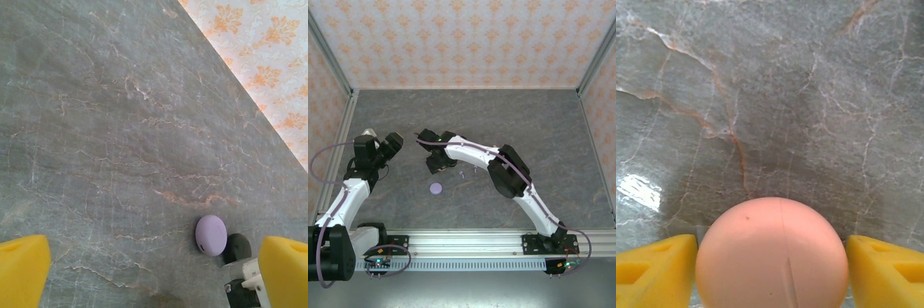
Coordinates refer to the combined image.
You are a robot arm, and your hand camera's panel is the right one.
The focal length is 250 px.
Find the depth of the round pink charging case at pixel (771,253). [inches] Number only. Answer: 2.8
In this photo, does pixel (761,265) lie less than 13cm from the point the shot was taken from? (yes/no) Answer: Yes
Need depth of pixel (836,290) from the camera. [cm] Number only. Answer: 7.4
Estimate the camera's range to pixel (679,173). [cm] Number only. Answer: 8.8
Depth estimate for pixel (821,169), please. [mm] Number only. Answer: 88
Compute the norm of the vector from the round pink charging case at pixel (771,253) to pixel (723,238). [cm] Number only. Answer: 1.5
